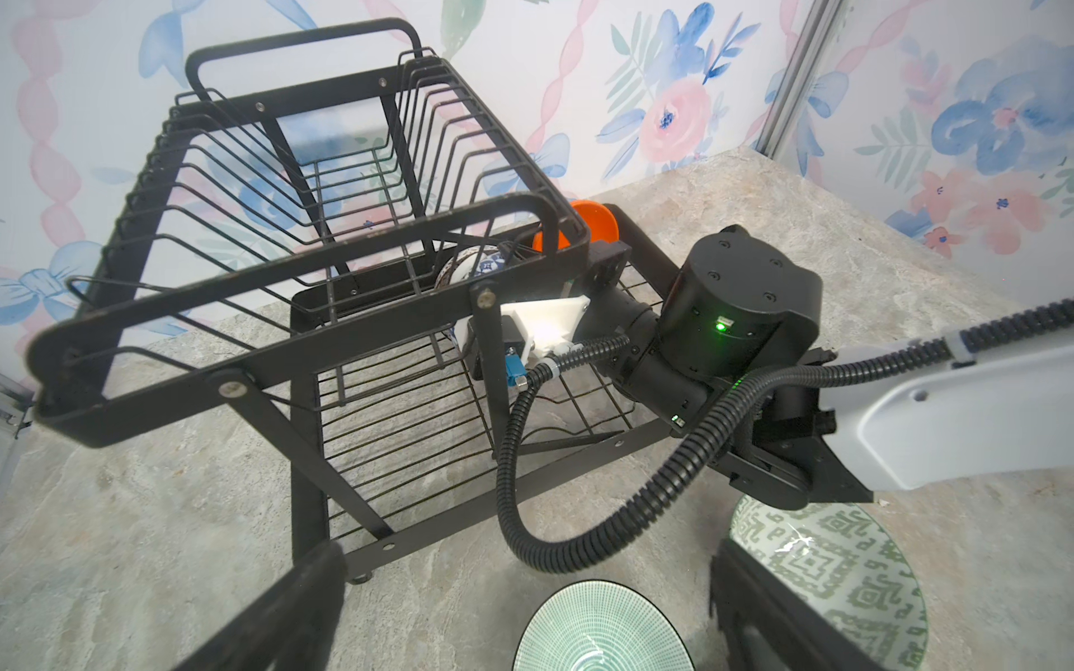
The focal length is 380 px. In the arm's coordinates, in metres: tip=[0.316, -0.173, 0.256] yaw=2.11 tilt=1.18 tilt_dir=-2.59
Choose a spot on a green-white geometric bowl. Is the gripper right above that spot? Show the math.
Green-white geometric bowl: at (598, 625)
Where the gripper would land: (538, 642)
Offset right in the picture ≈ 0.045 m
Offset up in the picture ≈ 0.011 m
Picture right, in the arm's axes = (cos(yaw), sin(yaw)) = (cos(2.11), sin(2.11)) = (-0.513, 0.858)
Picture up, in the arm's axes = (-sin(yaw), cos(yaw)) = (-0.858, -0.513)
Move = offset right × picture right + offset up × picture up = 0.045 × (-0.513, 0.858) + 0.011 × (-0.858, -0.513) = (-0.033, 0.033) m
Target = tip + move = (0.316, -0.173) + (-0.033, 0.033) = (0.283, -0.140) m
Distance to move = √((-0.033)² + 0.033²) = 0.047 m
Lined up (within 0.02 m)? 0.047 ≥ 0.02, so no
